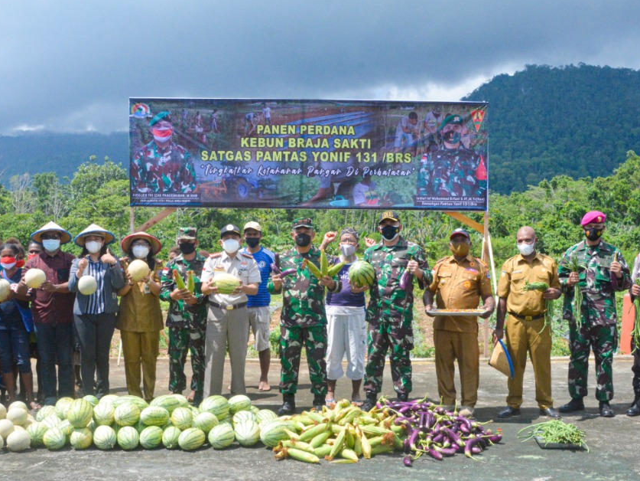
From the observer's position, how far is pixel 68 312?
28.2ft

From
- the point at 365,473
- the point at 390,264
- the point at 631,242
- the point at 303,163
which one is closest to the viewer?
the point at 365,473

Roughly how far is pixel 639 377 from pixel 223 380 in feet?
17.7

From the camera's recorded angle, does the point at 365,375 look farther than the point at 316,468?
Yes

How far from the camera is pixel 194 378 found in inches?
356

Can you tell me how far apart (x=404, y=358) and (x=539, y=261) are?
1.89 meters

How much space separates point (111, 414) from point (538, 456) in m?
4.10

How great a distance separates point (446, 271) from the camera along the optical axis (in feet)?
27.6

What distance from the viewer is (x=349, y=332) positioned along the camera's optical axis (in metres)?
8.53

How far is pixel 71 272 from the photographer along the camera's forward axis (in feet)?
27.7

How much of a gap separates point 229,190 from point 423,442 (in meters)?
5.87

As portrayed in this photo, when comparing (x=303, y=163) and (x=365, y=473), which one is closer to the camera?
(x=365, y=473)

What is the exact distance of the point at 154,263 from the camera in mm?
8969

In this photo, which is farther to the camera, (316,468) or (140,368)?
(140,368)

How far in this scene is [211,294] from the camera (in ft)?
28.1

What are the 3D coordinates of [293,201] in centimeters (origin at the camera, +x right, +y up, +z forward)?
(-42, 60, 1170)

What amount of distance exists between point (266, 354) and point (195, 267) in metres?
2.03

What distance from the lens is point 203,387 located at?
348 inches

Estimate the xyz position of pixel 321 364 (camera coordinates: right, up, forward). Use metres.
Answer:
(0.02, -1.40, 8.40)

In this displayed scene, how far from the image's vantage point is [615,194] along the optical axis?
1906 inches

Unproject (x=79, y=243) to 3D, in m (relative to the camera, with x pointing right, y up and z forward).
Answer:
(-2.75, -0.03, 8.46)

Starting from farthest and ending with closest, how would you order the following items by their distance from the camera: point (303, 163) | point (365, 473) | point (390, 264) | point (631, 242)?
point (631, 242) > point (303, 163) > point (390, 264) > point (365, 473)

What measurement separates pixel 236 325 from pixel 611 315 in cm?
427
